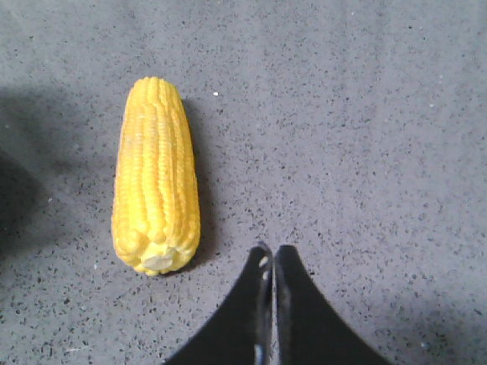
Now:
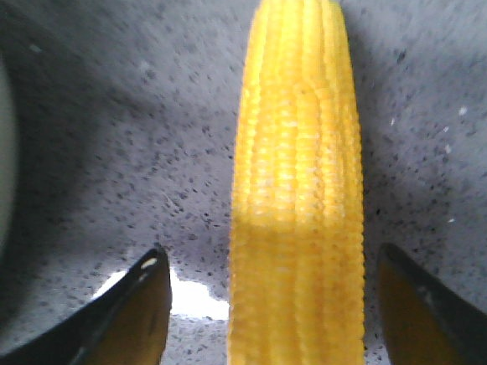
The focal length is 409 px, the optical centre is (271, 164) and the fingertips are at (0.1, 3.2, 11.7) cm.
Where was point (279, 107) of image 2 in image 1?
[135, 113]
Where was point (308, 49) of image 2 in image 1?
[150, 92]
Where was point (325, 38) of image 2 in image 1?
[160, 89]
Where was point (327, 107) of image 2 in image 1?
[160, 109]
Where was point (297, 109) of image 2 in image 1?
[144, 111]
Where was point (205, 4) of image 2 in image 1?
[112, 114]
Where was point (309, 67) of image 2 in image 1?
[151, 97]
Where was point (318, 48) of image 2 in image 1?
[156, 92]
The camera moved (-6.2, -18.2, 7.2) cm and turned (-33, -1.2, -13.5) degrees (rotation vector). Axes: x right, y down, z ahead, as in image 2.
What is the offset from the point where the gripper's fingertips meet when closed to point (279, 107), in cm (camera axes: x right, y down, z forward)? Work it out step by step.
Same point in image 1: (135, 113)
Lens distortion: small
Corrected for the turn = (135, 113) rotated by (33, 1.2, 13.5) degrees = (157, -222)
Shift in y = -222 − 107 = -329 px
Pixels from centre = -222 − 164 = -386 px
Depth = (focal length × move down − pixels from centre × move ahead) ÷ shift = (409 × (-18.2) − (-386) × 7.2) ÷ (-329) = (-7443.8 − (-2779.2)) ÷ (-329) = -4664.6 ÷ (-329) = 14.2 cm
Right of the camera = (x − centre x) × depth ÷ focal length = (279 − 271) × 14.2 ÷ 409 = 0.3 cm
Down from the camera = (y − centre y) × depth ÷ focal length = (107 − 164) × 14.2 ÷ 409 = -2.0 cm
Offset = (right, down, depth) − fingertips = (0.3, -2.0, 14.2) − (0.1, 3.2, 11.7) = (0.2, -5.2, 2.5) cm
Between the fingers? no
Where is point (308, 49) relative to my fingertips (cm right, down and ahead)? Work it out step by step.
Same point in image 1: (150, 92)
Lens distortion: small
Corrected for the turn = (150, 92) rotated by (33, 1.2, 13.5) degrees = (179, -254)
Shift in y = -254 − 49 = -303 px
Pixels from centre = -254 − 164 = -418 px
Depth = (focal length × move down − pixels from centre × move ahead) ÷ shift = (409 × (-18.2) − (-418) × 7.2) ÷ (-303) = (-7443.8 − (-3009.6)) ÷ (-303) = -4434.2 ÷ (-303) = 14.6 cm
Right of the camera = (x − centre x) × depth ÷ focal length = (308 − 271) × 14.6 ÷ 409 = 1.3 cm
Down from the camera = (y − centre y) × depth ÷ focal length = (49 − 164) × 14.6 ÷ 409 = -4.1 cm
Offset = (right, down, depth) − fingertips = (1.3, -4.1, 14.6) − (0.1, 3.2, 11.7) = (1.2, -7.3, 2.9) cm
Between the fingers? no
